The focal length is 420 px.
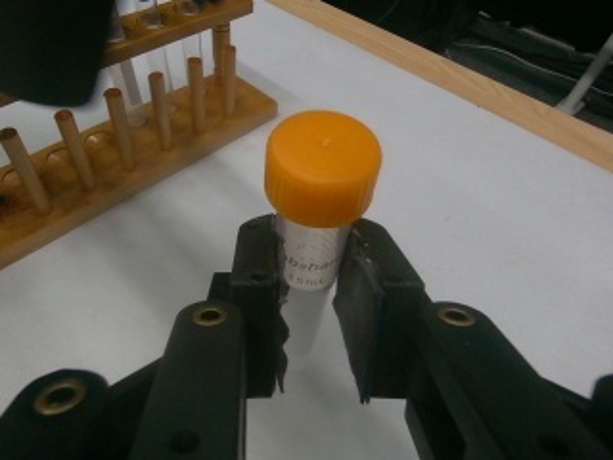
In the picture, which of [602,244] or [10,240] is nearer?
[10,240]

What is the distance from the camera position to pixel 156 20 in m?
0.265

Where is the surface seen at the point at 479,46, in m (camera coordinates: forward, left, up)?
(1.821, -0.725, 0.772)

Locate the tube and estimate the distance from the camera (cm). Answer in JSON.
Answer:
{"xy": [322, 167], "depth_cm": 5.8}

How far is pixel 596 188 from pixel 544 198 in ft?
0.163

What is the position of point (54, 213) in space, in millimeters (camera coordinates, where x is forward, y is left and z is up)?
(242, 155, 10)

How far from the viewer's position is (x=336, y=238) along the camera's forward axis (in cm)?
8.1

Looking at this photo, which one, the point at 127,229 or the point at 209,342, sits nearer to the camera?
the point at 209,342

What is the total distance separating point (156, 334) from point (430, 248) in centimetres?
18.0

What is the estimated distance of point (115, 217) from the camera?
0.265m

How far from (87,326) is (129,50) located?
6.52 inches

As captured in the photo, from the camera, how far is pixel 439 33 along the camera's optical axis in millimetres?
1581

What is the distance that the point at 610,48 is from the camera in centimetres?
138.4

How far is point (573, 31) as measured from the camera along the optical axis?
1.863m

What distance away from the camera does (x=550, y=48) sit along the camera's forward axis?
6.165 ft

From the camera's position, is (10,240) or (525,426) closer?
(525,426)

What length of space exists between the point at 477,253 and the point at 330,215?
24.9 cm

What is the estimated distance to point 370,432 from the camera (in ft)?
0.670
